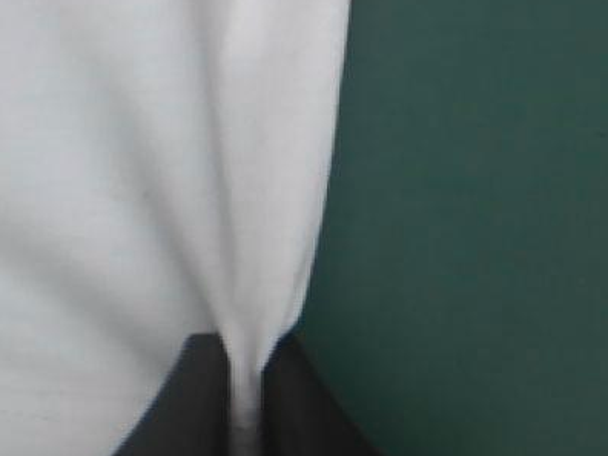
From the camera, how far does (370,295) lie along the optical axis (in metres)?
0.236

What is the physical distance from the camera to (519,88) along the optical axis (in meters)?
0.248

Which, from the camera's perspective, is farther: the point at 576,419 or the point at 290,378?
the point at 576,419

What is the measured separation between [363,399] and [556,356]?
0.057m

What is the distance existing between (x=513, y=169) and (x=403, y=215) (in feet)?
0.121

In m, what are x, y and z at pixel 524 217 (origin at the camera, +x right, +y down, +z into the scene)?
(0.066, -0.004, 0.239)

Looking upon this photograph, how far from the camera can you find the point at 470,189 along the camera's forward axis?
242 millimetres

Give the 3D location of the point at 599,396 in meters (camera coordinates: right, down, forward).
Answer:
(0.083, 0.048, 0.229)

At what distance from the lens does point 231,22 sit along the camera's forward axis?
225 mm

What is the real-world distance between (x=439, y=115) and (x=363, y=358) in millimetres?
80

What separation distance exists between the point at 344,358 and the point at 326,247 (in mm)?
34

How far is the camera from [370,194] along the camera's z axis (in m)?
0.242

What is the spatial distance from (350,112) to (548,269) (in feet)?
0.251

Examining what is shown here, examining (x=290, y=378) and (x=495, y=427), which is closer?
(x=290, y=378)

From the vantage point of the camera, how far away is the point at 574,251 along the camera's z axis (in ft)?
0.779

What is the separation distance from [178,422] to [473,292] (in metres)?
0.159

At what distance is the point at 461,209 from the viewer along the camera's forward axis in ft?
0.788

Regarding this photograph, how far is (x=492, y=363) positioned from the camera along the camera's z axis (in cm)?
23.1

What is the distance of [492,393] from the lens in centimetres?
23.0

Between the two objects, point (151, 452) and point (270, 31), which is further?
point (270, 31)

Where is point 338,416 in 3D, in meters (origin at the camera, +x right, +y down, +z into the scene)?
(0.004, 0.023, 0.093)
